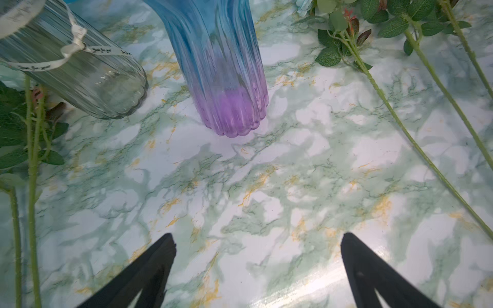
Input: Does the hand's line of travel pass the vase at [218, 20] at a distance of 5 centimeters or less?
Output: no
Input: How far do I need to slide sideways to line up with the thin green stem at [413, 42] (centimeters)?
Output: 26.0 centimeters right
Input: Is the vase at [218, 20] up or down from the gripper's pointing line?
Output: up
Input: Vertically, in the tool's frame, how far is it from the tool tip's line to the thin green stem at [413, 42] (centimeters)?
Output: 10.1 centimeters up
